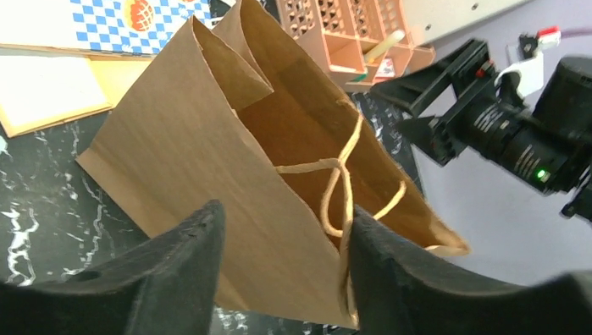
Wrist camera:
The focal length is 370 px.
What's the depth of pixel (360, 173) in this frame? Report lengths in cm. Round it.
27 centimetres
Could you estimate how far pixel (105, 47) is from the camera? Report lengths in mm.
412 millimetres
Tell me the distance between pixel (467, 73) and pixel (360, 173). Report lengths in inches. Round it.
8 inches
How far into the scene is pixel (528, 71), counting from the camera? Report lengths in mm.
397 millimetres
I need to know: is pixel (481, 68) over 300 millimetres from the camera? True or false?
true
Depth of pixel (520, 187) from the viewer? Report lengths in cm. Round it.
70 centimetres
